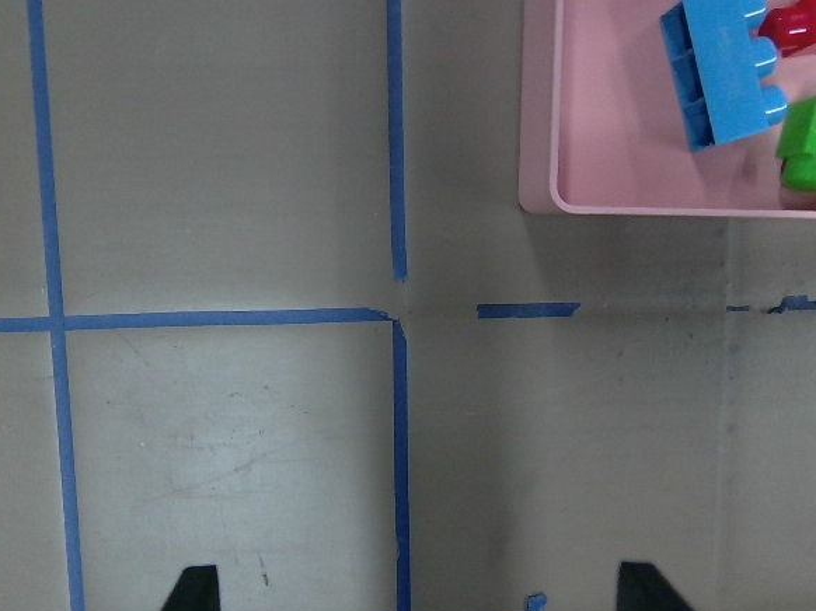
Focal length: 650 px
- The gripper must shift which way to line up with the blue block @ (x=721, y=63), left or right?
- right
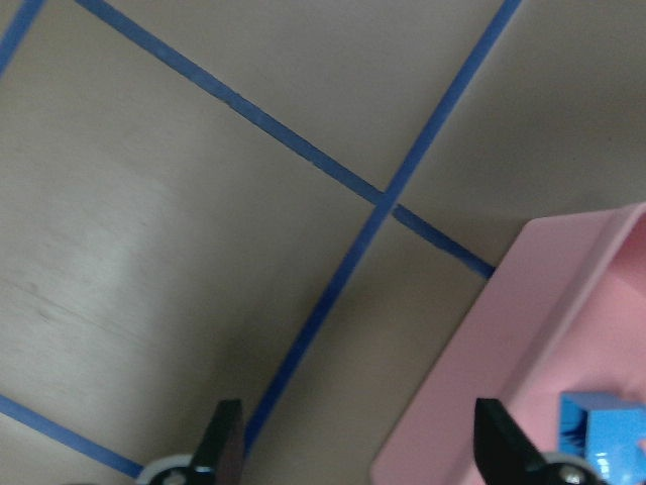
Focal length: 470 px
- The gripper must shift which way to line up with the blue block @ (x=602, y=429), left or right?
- right
